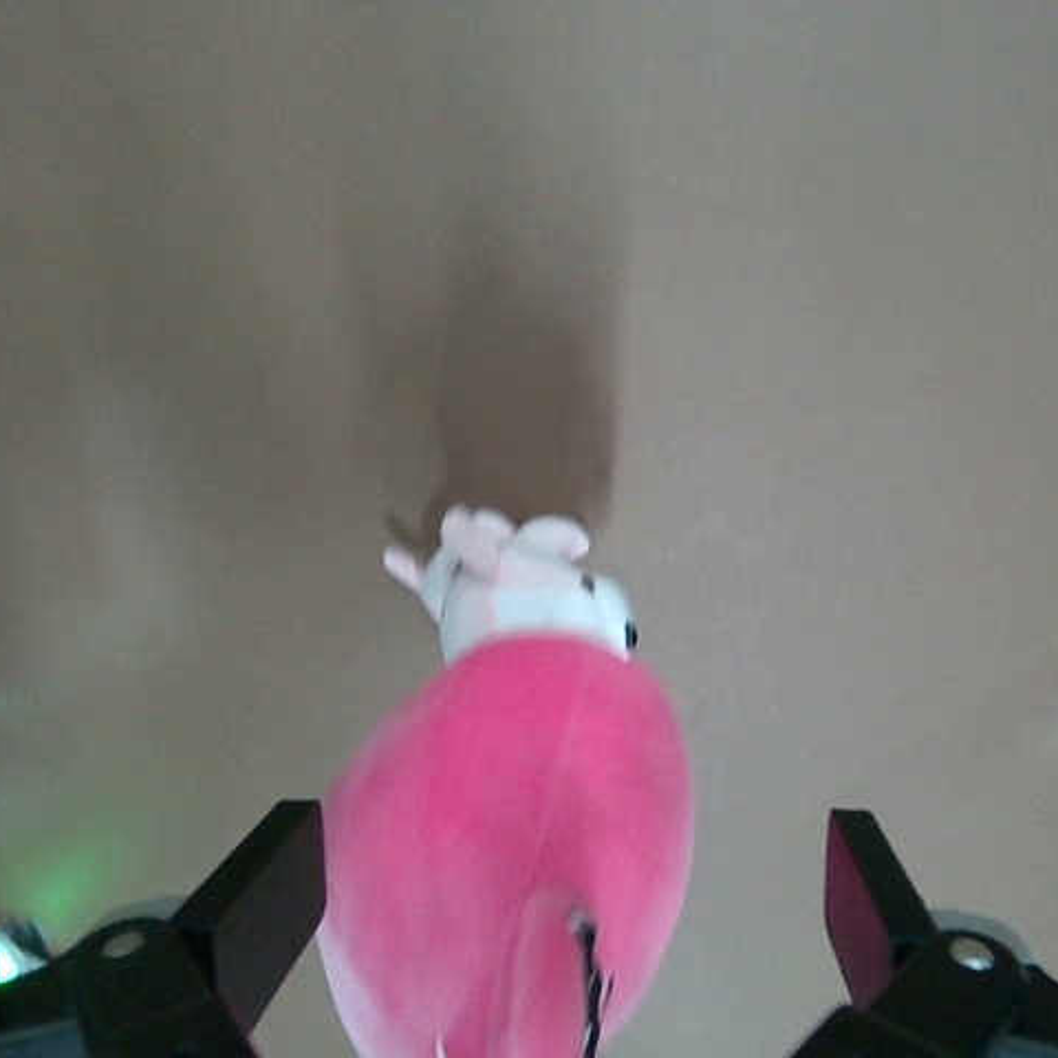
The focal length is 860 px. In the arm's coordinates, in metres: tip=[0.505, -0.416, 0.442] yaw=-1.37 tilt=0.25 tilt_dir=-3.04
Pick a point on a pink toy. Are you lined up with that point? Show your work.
Pink toy: pixel (516, 862)
Spot straight below the gripper: (629, 421)
Offset right in the picture ≈ -0.022 m
Offset up in the picture ≈ -0.043 m
Picture right, in the arm's axes = (cos(yaw), sin(yaw)) = (cos(-1.37), sin(-1.37)) = (0.199, -0.980)
Picture up, in the arm's axes = (-sin(yaw), cos(yaw)) = (0.980, 0.199)
Move = offset right * picture right + offset up * picture up = -0.022 * (0.199, -0.980) + (-0.043) * (0.980, 0.199) = (-0.047, 0.013) m
Target = tip + move = (0.505, -0.416) + (-0.047, 0.013) = (0.458, -0.403) m
Length of the move = sqrt((-0.047)^2 + 0.013^2) = 0.049 m
Lined up (within 0.02 m)? 0.049 >= 0.02, so no
